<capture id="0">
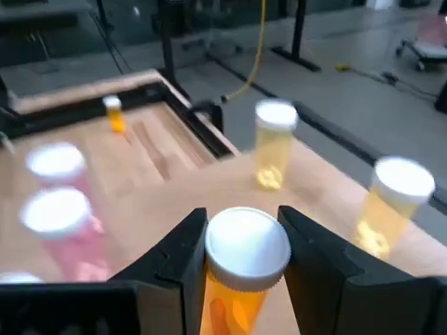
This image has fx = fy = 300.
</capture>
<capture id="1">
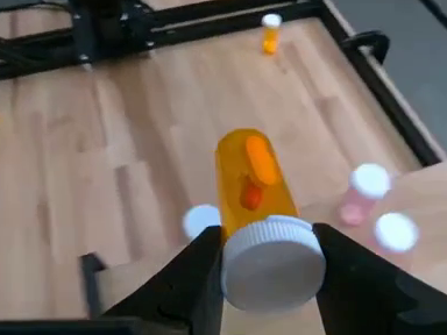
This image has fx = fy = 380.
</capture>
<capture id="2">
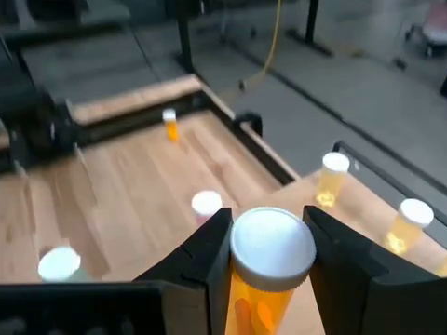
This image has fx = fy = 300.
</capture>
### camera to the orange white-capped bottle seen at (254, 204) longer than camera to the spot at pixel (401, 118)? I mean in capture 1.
No

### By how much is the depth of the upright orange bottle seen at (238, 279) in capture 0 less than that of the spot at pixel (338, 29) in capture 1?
0.57 m

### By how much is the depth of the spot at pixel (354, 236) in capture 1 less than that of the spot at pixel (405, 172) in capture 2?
1.46 m

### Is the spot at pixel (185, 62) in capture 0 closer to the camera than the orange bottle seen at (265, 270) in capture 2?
No

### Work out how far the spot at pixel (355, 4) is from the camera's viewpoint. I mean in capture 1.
Roughly 2.10 m

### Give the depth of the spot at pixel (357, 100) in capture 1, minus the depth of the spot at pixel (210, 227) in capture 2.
0.50 m

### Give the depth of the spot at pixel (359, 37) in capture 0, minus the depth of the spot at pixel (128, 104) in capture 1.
3.15 m

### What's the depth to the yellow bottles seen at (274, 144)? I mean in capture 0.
Roughly 0.21 m

